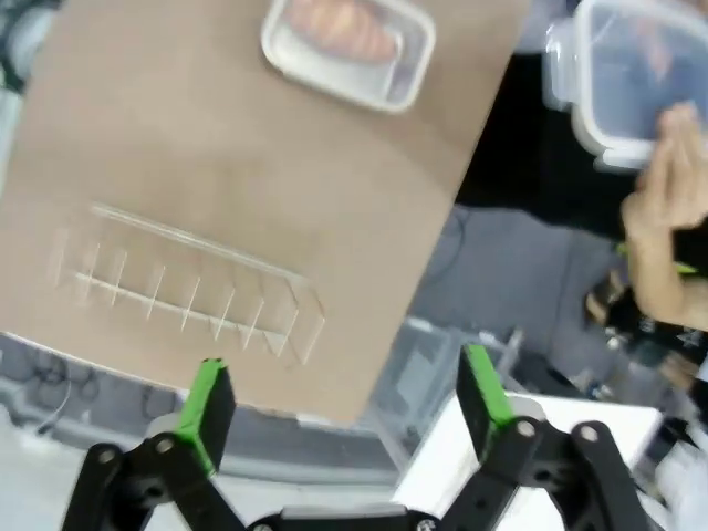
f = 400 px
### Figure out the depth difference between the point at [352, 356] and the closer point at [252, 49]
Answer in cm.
approx. 15.5 cm

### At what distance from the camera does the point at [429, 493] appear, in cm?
approx. 77.1 cm

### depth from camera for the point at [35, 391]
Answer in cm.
approx. 129.3 cm

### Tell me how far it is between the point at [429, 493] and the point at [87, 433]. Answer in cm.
approx. 149.9 cm

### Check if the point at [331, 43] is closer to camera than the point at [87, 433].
yep

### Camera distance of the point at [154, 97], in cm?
approx. 39.9 cm

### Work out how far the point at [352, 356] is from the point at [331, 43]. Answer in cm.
approx. 42.7 cm

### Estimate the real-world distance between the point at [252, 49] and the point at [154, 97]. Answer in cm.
approx. 13.0 cm

